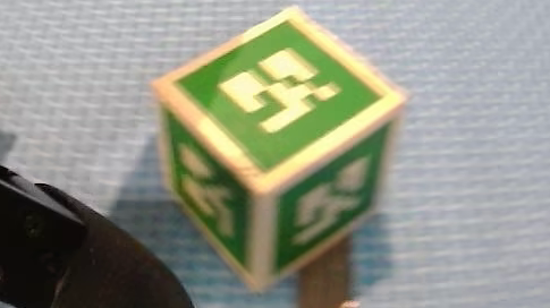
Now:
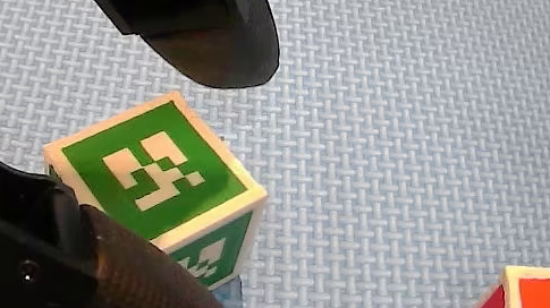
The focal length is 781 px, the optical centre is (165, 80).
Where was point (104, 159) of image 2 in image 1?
[222, 86]
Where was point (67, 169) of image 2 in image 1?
[183, 101]
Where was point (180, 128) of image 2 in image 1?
[302, 44]
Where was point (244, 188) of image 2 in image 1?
[379, 96]
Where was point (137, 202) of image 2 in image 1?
[264, 124]
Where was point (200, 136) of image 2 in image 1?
[324, 49]
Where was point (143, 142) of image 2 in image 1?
[262, 63]
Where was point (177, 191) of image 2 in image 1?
[307, 108]
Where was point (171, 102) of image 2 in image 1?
[287, 21]
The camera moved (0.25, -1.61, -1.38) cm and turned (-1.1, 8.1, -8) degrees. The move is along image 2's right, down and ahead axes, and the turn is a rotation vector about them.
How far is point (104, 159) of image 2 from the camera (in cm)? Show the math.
Match in image 1: (222, 86)
Lens distortion: small
Without the rotation = (222, 86) rotated by (1.1, -8.1, 8) degrees = (111, 71)
Shift in y = 71 - 159 = -88 px
Pixels from centre = 71 - 80 = -9 px
Depth = (focal length · move down - pixels from centre · move ahead) / shift = (781 · (-1.61) - (-9) · (-1.38)) / (-88) = (-1257.41 - 12.42) / (-88) = -1269.83 / (-88) = 14.4 cm
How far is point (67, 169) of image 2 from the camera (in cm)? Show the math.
Match in image 1: (183, 101)
Lens distortion: small
Without the rotation = (183, 101) rotated by (1.1, -8.1, 8) degrees = (70, 81)
Shift in y = 81 - 169 = -88 px
Pixels from centre = 81 - 80 = 1 px
Depth = (focal length · move down - pixels from centre · move ahead) / shift = (781 · (-1.61) - 1 · (-1.38)) / (-88) = (-1257.41 - (-1.38)) / (-88) = -1256.03 / (-88) = 14.3 cm
